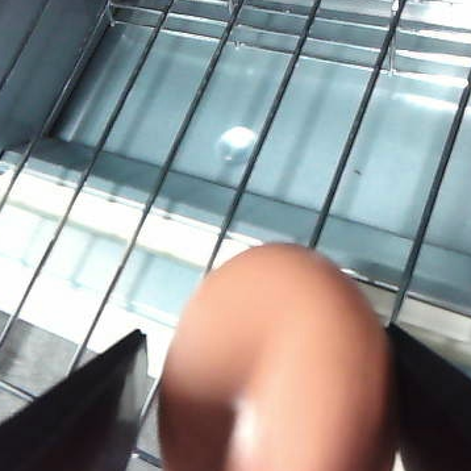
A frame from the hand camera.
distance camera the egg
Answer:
96 millimetres
